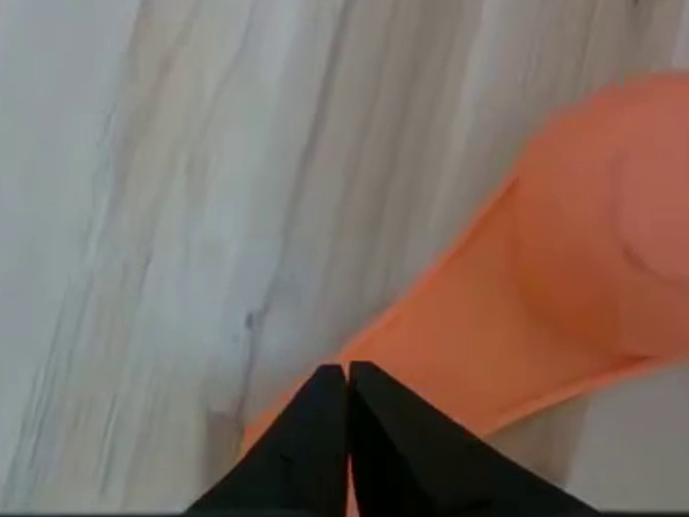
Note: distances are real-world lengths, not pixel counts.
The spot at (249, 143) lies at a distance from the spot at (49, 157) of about 55 millimetres.
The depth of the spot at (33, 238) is 159 millimetres.
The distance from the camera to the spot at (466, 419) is 142 millimetres.
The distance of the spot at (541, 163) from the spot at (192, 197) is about 83 millimetres.
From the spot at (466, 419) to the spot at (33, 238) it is 119 millimetres.
